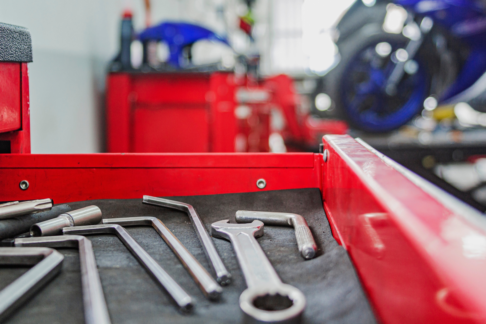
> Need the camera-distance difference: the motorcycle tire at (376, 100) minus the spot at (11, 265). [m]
1.61
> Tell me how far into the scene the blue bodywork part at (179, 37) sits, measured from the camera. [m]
2.64
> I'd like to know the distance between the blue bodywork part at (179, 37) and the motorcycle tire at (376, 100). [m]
1.13
